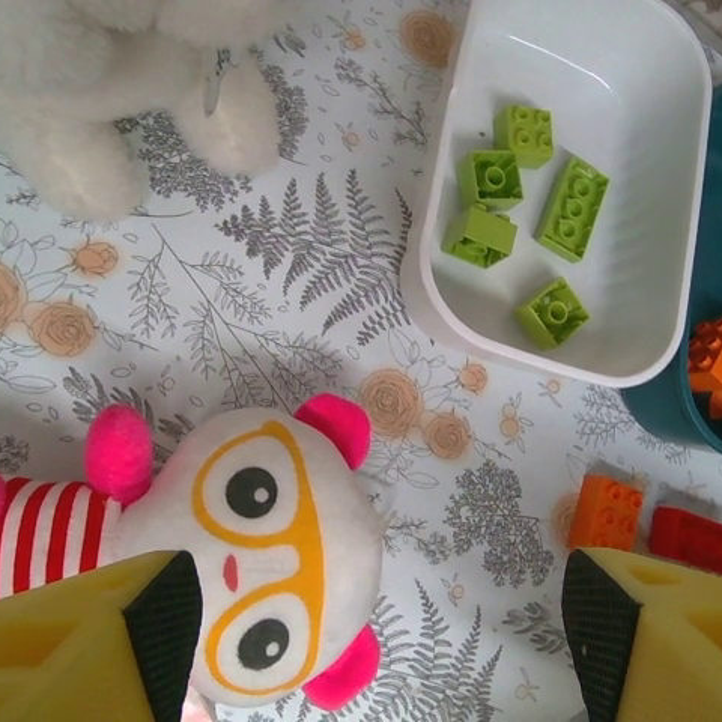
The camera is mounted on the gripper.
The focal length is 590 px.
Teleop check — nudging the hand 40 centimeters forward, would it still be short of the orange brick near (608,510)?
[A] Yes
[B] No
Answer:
[B]
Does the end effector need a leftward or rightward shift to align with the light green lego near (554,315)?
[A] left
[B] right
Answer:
[B]
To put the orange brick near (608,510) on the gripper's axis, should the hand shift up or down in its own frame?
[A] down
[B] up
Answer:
[A]
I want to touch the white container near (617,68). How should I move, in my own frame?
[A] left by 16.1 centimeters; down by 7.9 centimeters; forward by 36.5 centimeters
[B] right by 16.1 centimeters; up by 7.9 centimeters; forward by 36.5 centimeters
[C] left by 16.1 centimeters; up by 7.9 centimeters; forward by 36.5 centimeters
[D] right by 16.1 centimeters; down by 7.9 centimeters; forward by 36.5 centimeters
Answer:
[B]
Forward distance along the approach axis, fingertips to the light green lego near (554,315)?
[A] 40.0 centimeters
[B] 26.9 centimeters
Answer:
[B]
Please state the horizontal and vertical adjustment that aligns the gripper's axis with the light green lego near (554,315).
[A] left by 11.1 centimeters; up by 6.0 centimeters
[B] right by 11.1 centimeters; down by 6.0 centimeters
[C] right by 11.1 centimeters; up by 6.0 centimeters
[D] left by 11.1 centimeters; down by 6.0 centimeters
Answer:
[B]
